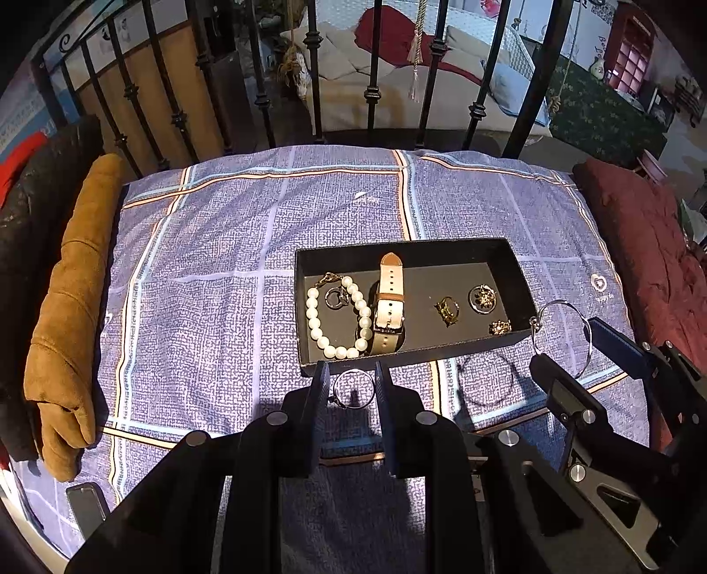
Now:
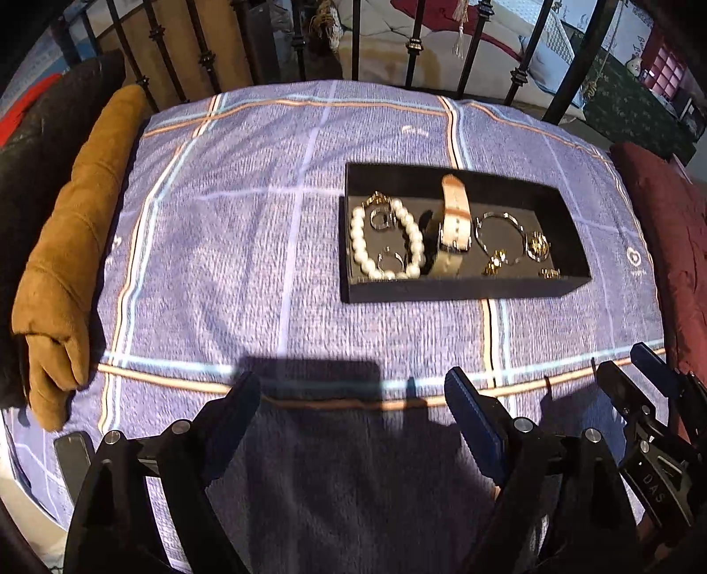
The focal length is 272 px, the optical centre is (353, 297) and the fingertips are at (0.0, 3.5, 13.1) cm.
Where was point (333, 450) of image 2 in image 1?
[303, 498]
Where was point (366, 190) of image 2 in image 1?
[319, 271]
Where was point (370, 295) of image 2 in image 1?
[325, 369]
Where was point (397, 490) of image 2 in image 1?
[358, 529]
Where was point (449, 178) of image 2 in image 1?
[388, 257]
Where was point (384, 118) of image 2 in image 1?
[338, 186]
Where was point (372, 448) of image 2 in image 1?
[333, 496]
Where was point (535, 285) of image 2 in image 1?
[479, 344]
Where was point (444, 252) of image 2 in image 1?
[380, 333]
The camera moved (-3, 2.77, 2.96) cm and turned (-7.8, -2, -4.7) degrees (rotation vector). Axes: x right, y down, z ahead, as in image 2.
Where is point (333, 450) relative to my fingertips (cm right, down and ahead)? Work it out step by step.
Same point in image 1: (303, 498)
Lens distortion: too large to triangulate
Depth by eye ≈ 14.6 cm
Right of the camera ≈ -1.2 cm
Down from the camera ≈ 9.4 cm
Offset = (right, down, depth) − fingertips = (-1.2, 9.4, 14.6) − (0.0, 3.5, 13.1) = (-1.2, 5.9, 1.5) cm
Between the fingers? no
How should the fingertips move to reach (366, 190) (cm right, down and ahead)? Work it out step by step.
Same point in image 1: (319, 271)
Lens distortion: too large to triangulate
Depth by eye ≈ 20.9 cm
Right of the camera ≈ 1.1 cm
Down from the camera ≈ -8.7 cm
Offset = (right, down, depth) − fingertips = (1.1, -8.7, 20.9) − (0.0, 3.5, 13.1) = (1.1, -12.2, 7.8) cm
Between the fingers? no
